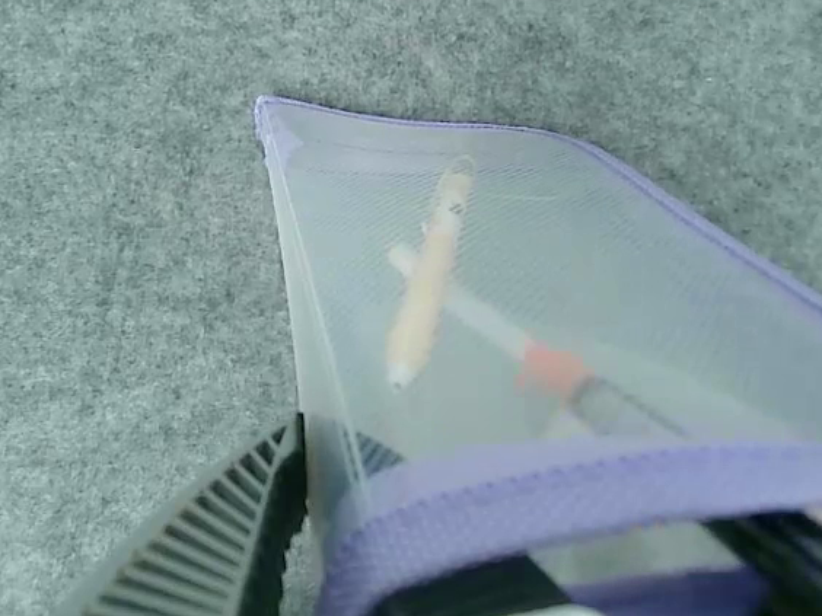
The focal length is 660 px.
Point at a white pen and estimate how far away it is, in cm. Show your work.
Position in the image: (411, 338)
Edge pixels: (413, 268), (448, 278)
Apparent size = sqrt((448 - 413)^2 + (278 - 268)^2) = 36 px
True size ≈ 1.1 cm
Distance = focal length * true size / apparent size = 660 * 1.1 / 36 = 20.2 cm
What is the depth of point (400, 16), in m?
0.270
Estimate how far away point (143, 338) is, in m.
0.260
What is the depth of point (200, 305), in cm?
26.2
